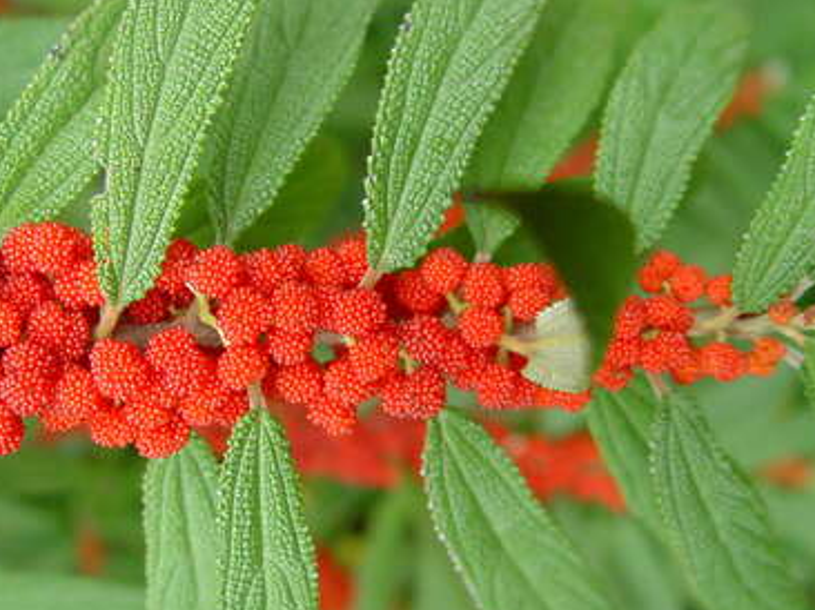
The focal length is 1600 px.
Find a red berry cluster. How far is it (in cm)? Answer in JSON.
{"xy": [689, 330], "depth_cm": 22.0}
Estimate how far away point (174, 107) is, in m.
0.202
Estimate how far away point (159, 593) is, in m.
0.235
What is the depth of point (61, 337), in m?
0.207
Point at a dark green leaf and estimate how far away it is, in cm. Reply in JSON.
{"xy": [519, 562], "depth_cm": 23.0}
